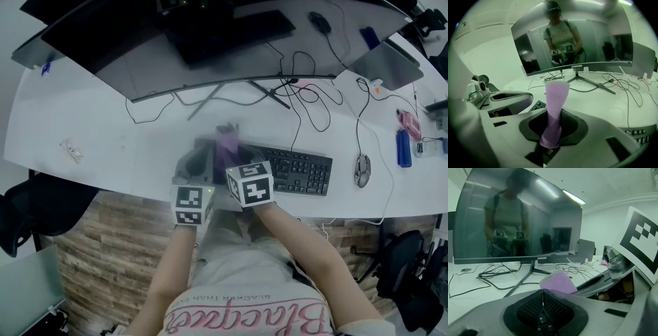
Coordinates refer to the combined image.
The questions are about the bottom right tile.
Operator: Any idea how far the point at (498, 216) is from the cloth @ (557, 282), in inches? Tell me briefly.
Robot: Just about 9.2 inches.
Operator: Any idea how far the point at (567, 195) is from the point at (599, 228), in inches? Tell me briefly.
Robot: Just about 131.7 inches.
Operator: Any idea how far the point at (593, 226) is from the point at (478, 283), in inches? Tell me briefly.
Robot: Just about 154.5 inches.
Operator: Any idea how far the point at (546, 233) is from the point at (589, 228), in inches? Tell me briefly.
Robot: Just about 144.9 inches.
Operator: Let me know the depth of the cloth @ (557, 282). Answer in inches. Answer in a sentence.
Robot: I'd estimate 5.1 inches.
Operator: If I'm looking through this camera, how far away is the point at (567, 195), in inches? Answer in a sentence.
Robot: I'd say 13.1 inches.
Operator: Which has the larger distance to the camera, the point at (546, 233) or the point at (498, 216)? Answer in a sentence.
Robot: It's the point at (546, 233).
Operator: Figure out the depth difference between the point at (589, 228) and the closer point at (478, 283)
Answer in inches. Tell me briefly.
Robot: 122.4 inches.
